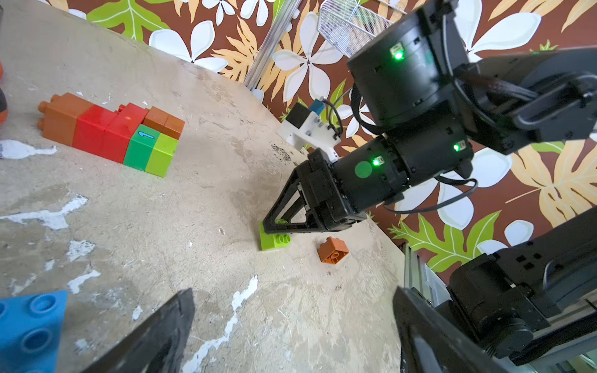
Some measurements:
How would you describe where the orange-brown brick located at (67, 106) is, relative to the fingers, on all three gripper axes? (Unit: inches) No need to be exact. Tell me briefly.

Estimate: 8 in to the left, 2 in up and 5 in forward.

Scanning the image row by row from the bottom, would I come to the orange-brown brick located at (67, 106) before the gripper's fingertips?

No.

